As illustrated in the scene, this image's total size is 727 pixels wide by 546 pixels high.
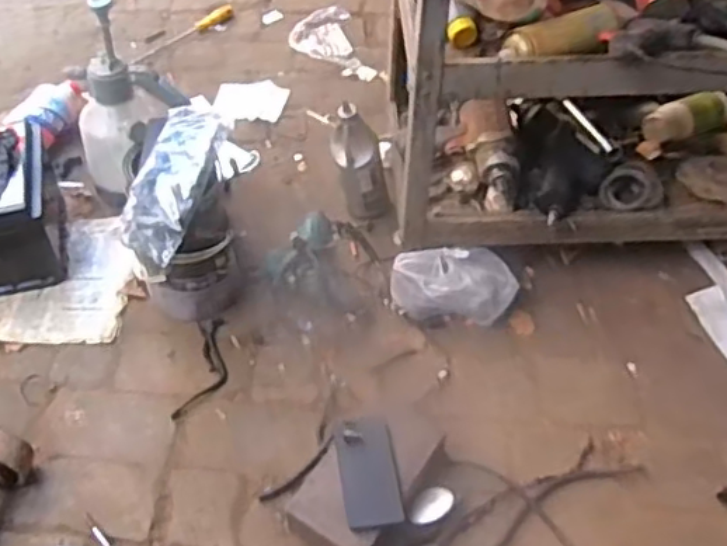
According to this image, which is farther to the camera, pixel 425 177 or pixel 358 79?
pixel 358 79

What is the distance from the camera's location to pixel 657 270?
1359 mm

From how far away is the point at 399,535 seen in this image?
1.069 metres

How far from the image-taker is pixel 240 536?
3.477 ft

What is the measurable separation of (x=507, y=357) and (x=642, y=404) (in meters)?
0.214

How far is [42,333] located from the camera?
1.259 m

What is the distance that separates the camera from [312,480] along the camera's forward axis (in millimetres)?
1062

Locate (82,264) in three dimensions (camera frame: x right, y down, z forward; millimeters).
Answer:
(-501, -15, 1366)

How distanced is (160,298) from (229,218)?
0.702 ft

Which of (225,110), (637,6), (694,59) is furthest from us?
(225,110)

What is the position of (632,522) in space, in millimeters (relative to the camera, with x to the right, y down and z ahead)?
(366, 342, 1126)

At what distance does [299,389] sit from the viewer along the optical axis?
120.9 centimetres

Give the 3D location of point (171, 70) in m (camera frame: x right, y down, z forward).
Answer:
(-0.427, -0.450, 1.712)

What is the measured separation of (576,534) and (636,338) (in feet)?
1.188

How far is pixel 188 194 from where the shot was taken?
1.176 metres

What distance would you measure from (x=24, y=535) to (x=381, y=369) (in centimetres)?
55.7

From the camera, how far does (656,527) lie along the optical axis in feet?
3.730

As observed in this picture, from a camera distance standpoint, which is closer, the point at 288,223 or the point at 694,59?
the point at 694,59

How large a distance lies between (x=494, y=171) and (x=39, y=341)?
2.552 feet

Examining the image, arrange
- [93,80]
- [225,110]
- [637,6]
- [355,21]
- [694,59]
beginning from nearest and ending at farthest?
[694,59], [637,6], [93,80], [225,110], [355,21]

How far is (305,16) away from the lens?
179.7 cm

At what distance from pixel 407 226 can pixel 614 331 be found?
0.377m

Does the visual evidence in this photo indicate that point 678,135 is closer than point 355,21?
Yes
